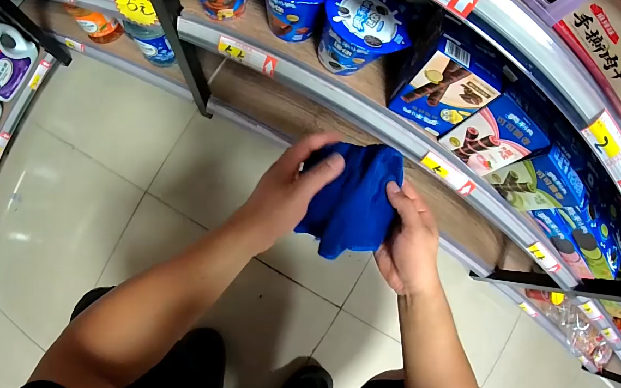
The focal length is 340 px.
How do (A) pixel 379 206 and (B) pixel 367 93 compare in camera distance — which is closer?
(A) pixel 379 206

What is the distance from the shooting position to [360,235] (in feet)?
1.273

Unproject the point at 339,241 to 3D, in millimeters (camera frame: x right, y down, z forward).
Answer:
(34, 53, 379)

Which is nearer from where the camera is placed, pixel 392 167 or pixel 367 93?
pixel 392 167

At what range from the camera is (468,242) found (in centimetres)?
81.9

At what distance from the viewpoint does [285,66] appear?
452mm

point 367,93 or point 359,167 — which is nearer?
point 359,167

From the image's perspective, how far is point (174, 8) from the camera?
423 mm

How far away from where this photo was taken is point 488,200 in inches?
18.85

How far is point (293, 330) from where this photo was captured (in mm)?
816

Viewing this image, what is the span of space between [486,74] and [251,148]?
67.9cm

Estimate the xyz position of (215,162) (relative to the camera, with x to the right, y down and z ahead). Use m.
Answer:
(-0.250, -0.085, 0.861)

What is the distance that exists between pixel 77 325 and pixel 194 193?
605mm

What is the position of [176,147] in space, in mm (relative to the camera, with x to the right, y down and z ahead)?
(-354, -131, 840)

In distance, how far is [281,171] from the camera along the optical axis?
1.232 ft

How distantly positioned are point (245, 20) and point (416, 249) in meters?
0.394

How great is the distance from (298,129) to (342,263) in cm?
35.6

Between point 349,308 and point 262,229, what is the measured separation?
1.939ft

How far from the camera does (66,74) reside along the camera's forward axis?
0.820m

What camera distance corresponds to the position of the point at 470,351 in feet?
2.890

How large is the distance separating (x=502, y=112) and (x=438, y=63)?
98mm
